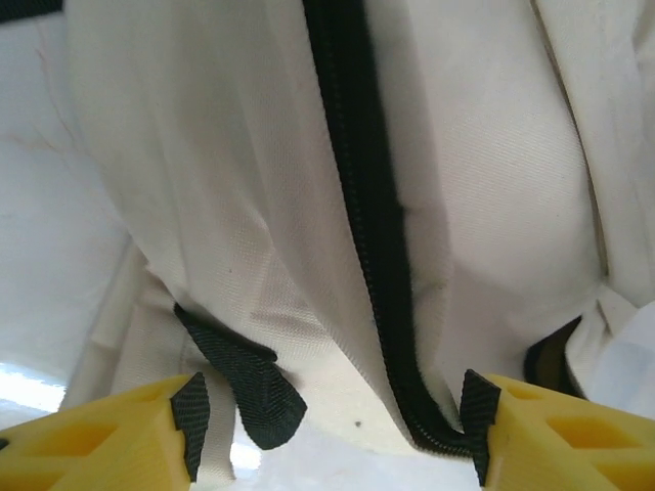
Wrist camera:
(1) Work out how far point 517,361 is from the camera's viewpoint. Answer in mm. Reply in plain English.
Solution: The camera sees point 517,361 at a depth of 224mm.
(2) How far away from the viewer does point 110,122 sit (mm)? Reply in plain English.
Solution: Relative to the camera, point 110,122 sits at a depth of 128mm.
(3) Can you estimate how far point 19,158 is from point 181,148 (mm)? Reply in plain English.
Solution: The distance of point 181,148 from point 19,158 is about 59mm.
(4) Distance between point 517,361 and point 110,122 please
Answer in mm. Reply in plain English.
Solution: As the crow flies, point 517,361 to point 110,122 is 227mm.
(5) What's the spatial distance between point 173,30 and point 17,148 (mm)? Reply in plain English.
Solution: The distance of point 173,30 from point 17,148 is about 67mm.
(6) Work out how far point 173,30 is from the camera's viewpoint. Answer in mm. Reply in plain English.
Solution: The distance from the camera to point 173,30 comes out to 112mm.
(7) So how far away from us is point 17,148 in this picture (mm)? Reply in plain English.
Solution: Seen from the camera, point 17,148 lies at a depth of 130mm.
